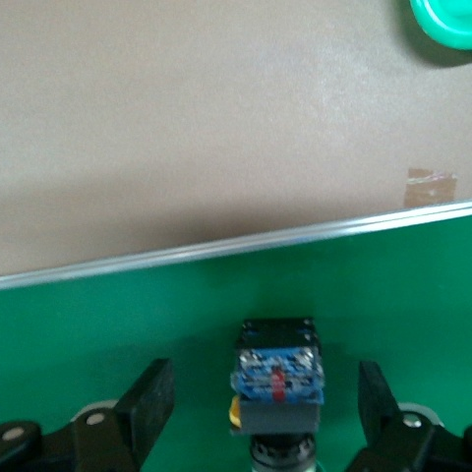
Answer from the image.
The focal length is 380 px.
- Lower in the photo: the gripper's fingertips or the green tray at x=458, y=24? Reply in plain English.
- In the photo, the gripper's fingertips appear lower than the green tray at x=458, y=24.
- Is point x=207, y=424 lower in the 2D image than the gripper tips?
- Yes.
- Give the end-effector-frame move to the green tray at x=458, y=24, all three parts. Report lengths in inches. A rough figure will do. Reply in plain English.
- Relative to the jaws and in their own frame, the green tray at x=458, y=24 is 4 inches to the right, 6 inches up and 2 inches forward.
